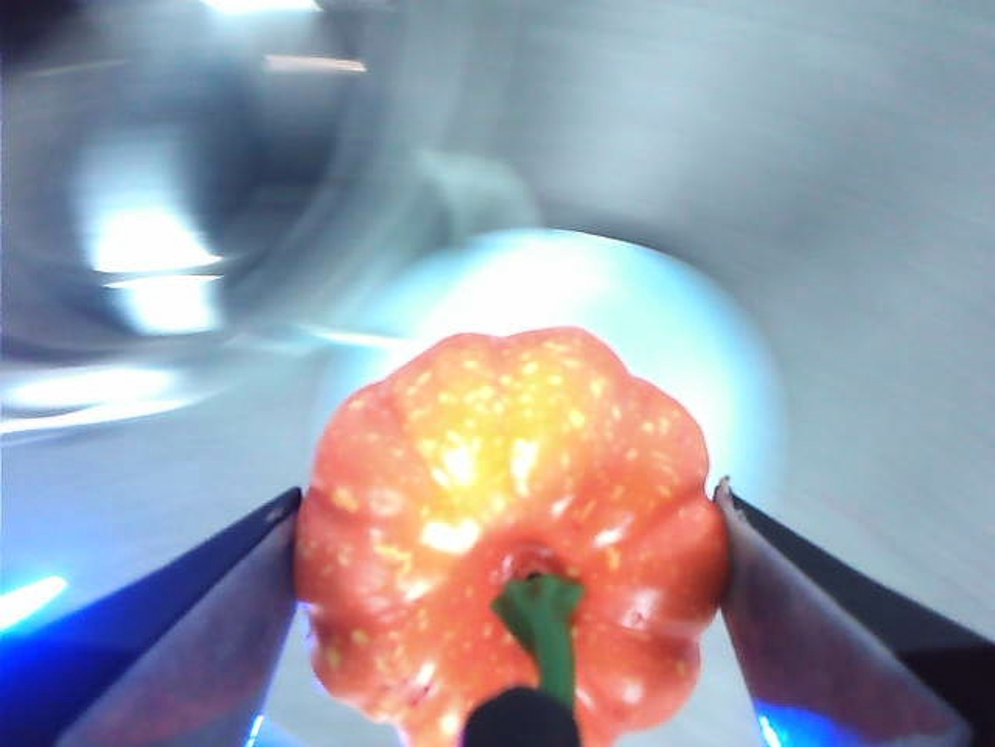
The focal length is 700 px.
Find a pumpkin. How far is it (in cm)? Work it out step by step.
Position in the image: (513, 520)
Edge pixels: (297, 536), (723, 536)
Size in the image = 723 - 297 = 426 px
Actual size ≈ 7.2 cm
Distance = focal length * actual size / size in the image = 700 * 7.2 / 426 = 11.8 cm
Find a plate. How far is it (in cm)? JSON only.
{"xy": [701, 335], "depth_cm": 35.2}
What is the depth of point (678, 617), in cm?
11.6
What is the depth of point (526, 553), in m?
0.113
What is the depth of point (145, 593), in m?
0.089
